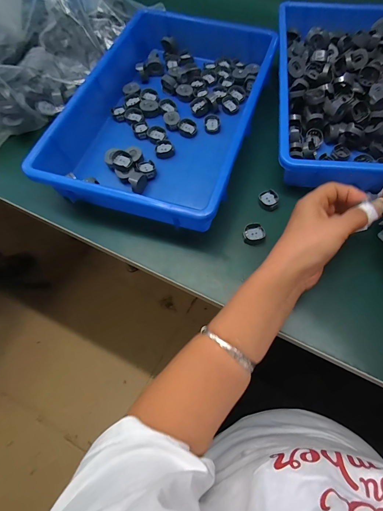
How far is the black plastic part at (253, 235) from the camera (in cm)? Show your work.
Edge pixels: (242, 234), (266, 234)
Actual size ≈ 3.1 cm
Apparent size = 266 - 242 = 24 px
Focal length ≈ 290 px
Distance = focal length × actual size / apparent size = 290 × 3.1 / 24 = 37.5 cm
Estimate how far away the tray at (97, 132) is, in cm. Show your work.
Edge pixels: (184, 15), (112, 209)
Actual size ≈ 31.4 cm
Apparent size = √((184 - 112)² + (209 - 15)²) = 207 px
Distance = focal length × actual size / apparent size = 290 × 31.4 / 207 = 44.0 cm
